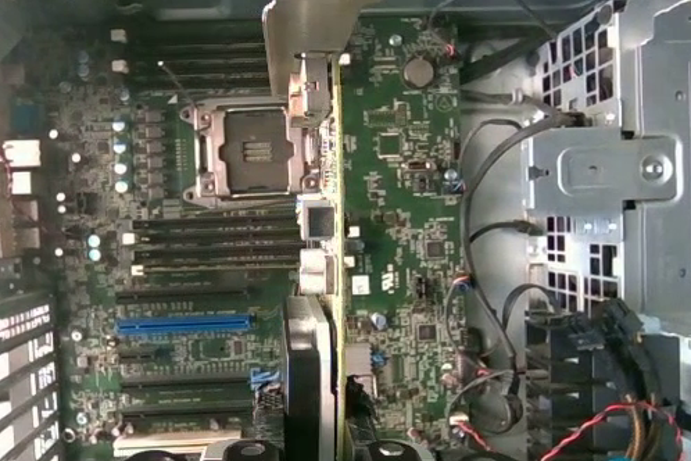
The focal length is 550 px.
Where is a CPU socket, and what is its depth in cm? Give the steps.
Pixel: (253, 158)
Edges: (196, 154), (312, 150)
Apparent size = sqrt((312 - 196)^2 + (154 - 150)^2) = 116 px
Physical size: about 7.9 cm
Depth = focal length * physical size / apparent size = 550 * 7.9 / 116 = 37.5 cm
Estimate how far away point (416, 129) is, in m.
0.38
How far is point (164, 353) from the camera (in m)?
0.38
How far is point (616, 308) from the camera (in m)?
0.30
